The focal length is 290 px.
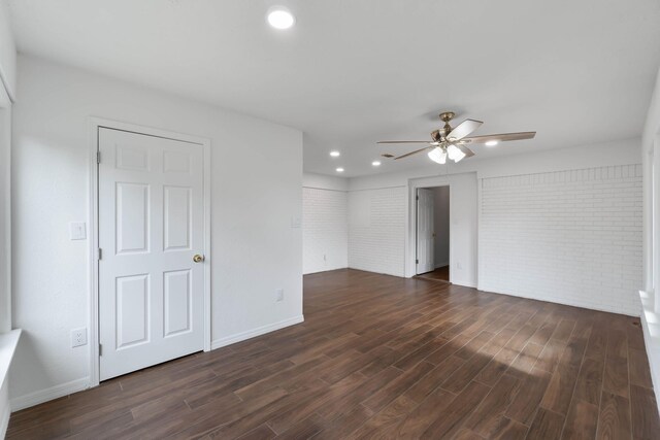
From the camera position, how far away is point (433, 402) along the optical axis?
7.07ft

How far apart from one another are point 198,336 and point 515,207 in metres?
5.24

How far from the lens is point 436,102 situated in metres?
2.84

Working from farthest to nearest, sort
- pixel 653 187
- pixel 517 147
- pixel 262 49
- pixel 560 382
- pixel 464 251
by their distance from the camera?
pixel 464 251
pixel 517 147
pixel 653 187
pixel 560 382
pixel 262 49

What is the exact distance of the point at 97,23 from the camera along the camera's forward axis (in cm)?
175

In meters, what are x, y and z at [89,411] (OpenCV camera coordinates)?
(-1.68, 1.34, 2.03)

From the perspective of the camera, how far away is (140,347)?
2568mm

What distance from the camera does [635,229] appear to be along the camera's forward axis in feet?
13.3

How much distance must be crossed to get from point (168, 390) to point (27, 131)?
2.17 m

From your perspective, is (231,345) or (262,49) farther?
(231,345)

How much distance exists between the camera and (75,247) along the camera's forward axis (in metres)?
2.26

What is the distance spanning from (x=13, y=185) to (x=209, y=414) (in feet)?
6.87

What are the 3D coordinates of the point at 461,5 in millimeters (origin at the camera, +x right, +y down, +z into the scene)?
(708, -1154, 1570)

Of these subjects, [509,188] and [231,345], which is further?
[509,188]

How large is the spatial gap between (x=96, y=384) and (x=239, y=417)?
1299 millimetres

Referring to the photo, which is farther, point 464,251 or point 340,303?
point 464,251

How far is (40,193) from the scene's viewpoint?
6.97ft

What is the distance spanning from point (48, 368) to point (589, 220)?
6.48 metres

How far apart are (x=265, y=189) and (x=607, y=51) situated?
10.2 ft

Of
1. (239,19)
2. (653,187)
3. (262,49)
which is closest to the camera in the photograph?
(239,19)

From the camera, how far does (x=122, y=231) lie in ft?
8.11

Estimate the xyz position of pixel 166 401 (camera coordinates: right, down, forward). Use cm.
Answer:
(-121, 134, 216)

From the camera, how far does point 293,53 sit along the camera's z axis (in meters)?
2.03
